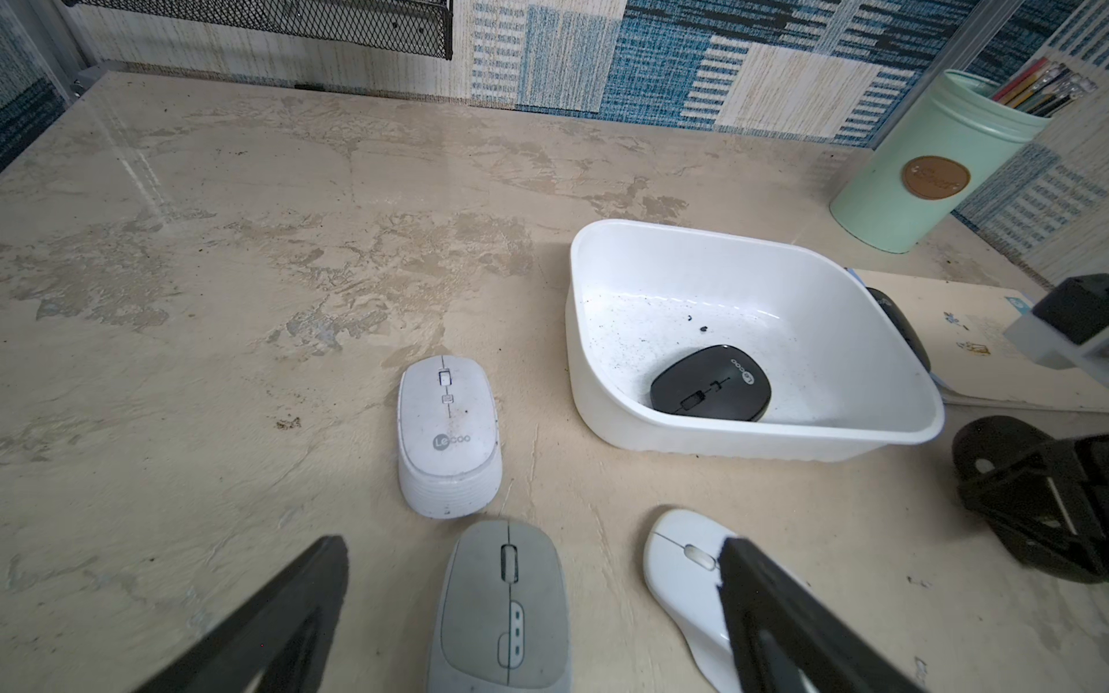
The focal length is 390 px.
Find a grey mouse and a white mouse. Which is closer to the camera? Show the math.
Grey mouse: at (502, 619), depth ~ 16.4 cm
White mouse: at (448, 436), depth ~ 20.9 cm
Depths: 16.4 < 20.9
Answer: grey mouse
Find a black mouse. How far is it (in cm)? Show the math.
Position in the image: (714, 386)
Endpoints: (658, 376), (770, 386)
Span in the image = sqrt((770 - 658)**2 + (386 - 376)**2) = 112 px
Actual span ~ 7.8 cm
Depth = focal length * actual span / span in the image = 390 * 7.8 / 112 = 27.2 cm
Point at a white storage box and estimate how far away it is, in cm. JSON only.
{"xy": [660, 282], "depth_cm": 33.2}
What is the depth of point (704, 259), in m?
0.32
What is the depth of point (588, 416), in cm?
24.5
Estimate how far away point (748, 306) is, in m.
0.35
